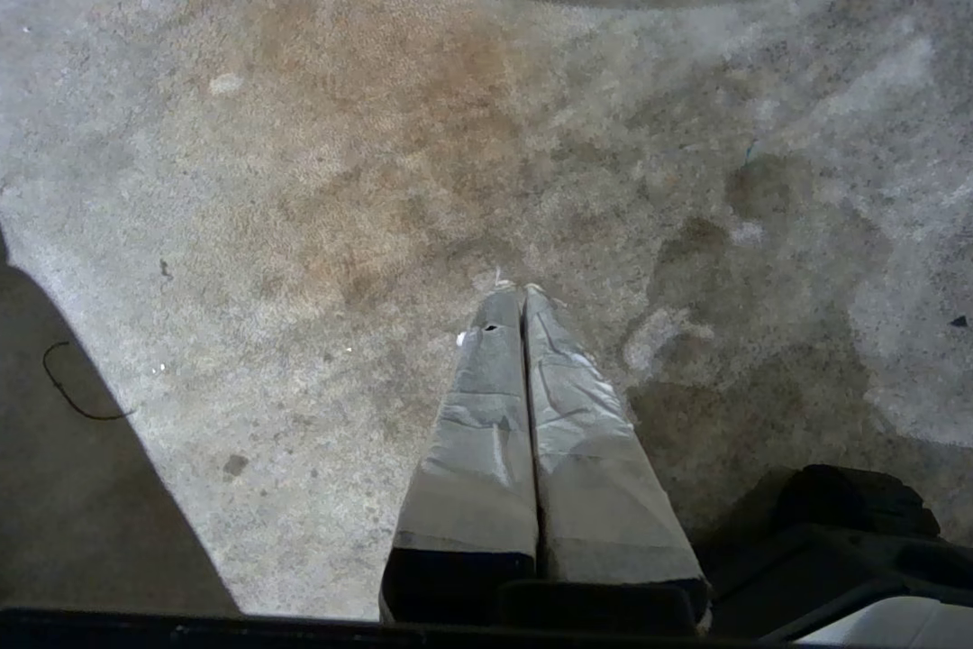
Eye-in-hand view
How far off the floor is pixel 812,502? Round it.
Roughly 6 cm
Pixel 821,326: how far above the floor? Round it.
Roughly 0 cm
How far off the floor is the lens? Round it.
Roughly 52 cm
